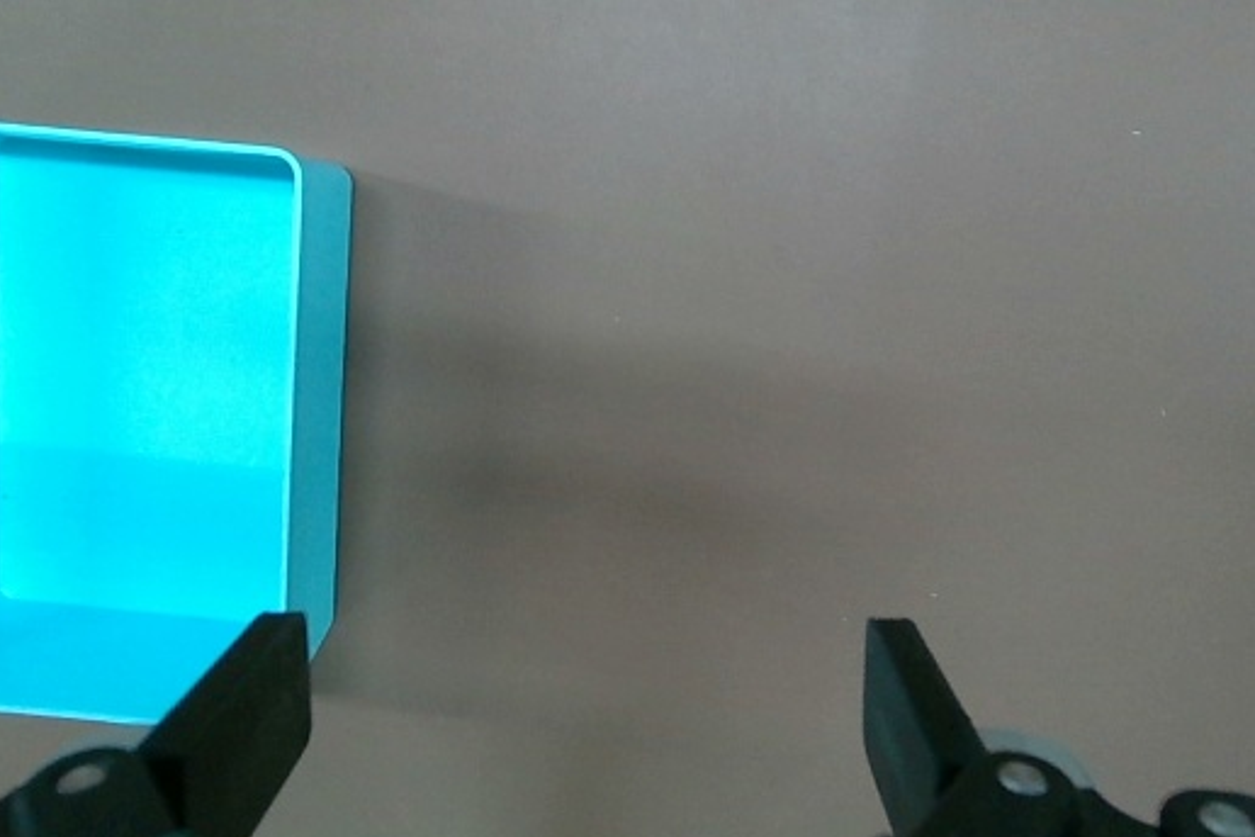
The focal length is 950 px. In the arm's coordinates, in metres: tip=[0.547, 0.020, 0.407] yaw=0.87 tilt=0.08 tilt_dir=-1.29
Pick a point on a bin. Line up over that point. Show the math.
Bin: pixel (322, 395)
Where the gripper would land: (662, 277)
Error right in the image ≈ -0.196 m
Error up in the image ≈ -0.056 m
Image right, in the arm's axes = (cos(yaw), sin(yaw)) = (cos(0.87), sin(0.87)) = (0.645, 0.764)
Image up, in the arm's axes = (-sin(yaw), cos(yaw)) = (-0.764, 0.645)
Move = error right · image right + error up · image up = -0.196 · (0.645, 0.764) + (-0.056) · (-0.764, 0.645) = (-0.084, -0.186) m
Target = tip + move = (0.547, 0.020) + (-0.084, -0.186) = (0.463, -0.166) m
Distance to move = √((-0.084)² + (-0.186)²) = 0.204 m
Already lined up (within 0.02 m)? 0.204 ≥ 0.02, so no
